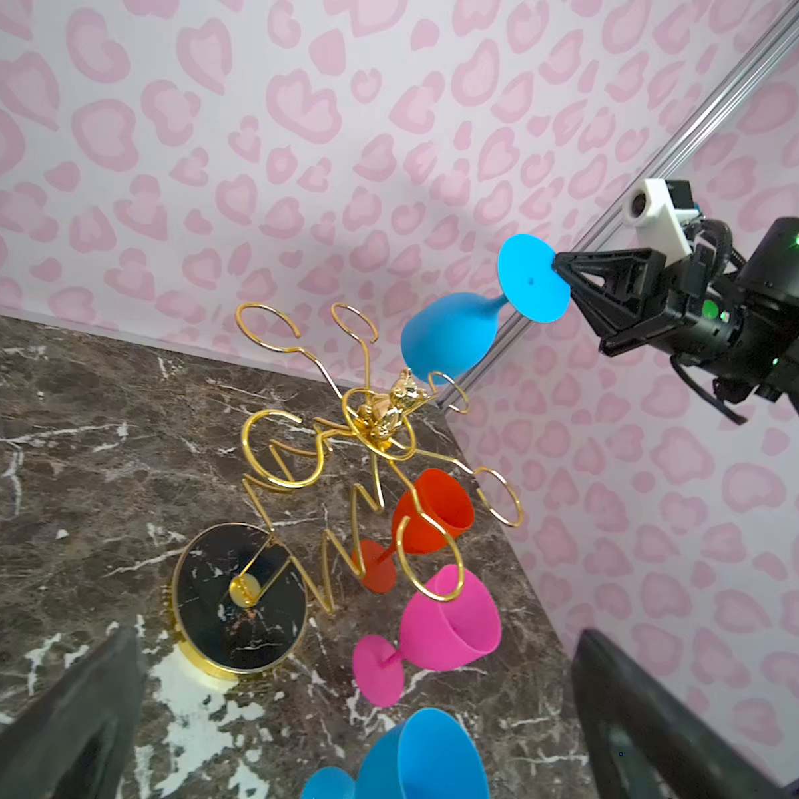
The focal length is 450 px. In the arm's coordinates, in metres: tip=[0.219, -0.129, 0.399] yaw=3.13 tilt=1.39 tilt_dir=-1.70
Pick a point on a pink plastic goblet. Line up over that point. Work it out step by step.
Pink plastic goblet: at (451, 634)
Going straight down, the gripper lands: below the picture
Offset right in the picture ~ 0.258 m
Offset up in the picture ~ 0.156 m
Picture right, in the arm's axes = (cos(yaw), sin(yaw)) = (cos(3.13), sin(3.13)) = (-1.000, 0.012)
Picture up, in the arm's axes = (-sin(yaw), cos(yaw)) = (-0.012, -1.000)
Move = offset right * picture right + offset up * picture up = 0.258 * (-1.000, 0.012) + 0.156 * (-0.012, -1.000) = (-0.260, -0.153) m
Target = tip + move = (0.219, -0.129) + (-0.260, -0.153) = (-0.041, -0.282) m
Distance to move = sqrt((-0.260)**2 + (-0.153)**2) = 0.302 m
Already lined up (within 0.02 m)? 0.302 >= 0.02, so no
